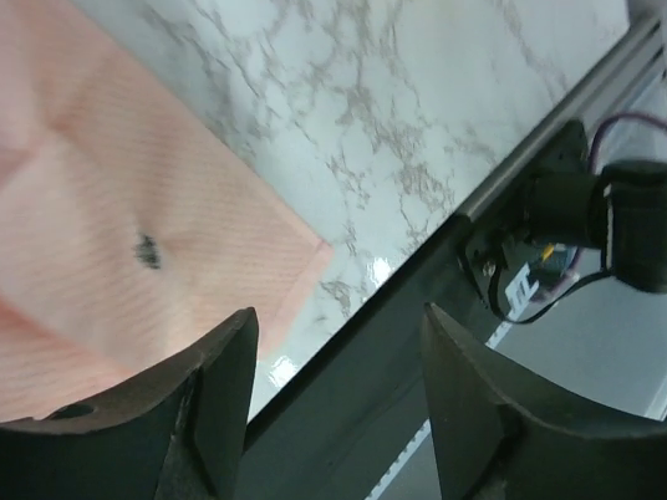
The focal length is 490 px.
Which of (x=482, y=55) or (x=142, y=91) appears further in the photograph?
(x=482, y=55)

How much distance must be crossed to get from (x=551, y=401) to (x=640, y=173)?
12.29 inches

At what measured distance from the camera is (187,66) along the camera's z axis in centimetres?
23.8

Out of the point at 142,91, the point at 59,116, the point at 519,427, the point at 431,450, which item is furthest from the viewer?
the point at 431,450

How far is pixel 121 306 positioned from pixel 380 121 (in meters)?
0.20

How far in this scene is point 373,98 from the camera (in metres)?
0.31

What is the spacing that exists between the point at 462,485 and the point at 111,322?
0.502ft

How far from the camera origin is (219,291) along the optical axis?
0.27 metres

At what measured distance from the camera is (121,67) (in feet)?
0.72

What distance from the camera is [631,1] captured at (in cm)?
54.5

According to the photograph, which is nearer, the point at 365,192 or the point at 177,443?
the point at 177,443

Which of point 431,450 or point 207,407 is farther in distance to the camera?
point 431,450

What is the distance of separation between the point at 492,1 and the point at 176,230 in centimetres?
29.2

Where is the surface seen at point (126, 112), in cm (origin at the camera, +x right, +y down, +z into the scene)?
(-9.5, -6.3, 22.4)

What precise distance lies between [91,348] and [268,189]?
0.410 feet

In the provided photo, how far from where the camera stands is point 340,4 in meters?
0.29

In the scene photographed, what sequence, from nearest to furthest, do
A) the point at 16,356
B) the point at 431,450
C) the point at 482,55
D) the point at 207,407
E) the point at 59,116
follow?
the point at 207,407 < the point at 16,356 < the point at 59,116 < the point at 482,55 < the point at 431,450

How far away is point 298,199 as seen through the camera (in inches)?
11.37

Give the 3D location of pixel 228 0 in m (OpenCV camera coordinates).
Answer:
(-0.053, -0.125, 0.246)

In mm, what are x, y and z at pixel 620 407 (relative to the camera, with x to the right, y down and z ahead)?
(384, 211, 637)

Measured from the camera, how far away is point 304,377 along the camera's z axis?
0.31m

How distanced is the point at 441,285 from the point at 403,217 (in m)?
0.07

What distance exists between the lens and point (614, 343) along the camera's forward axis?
592 millimetres
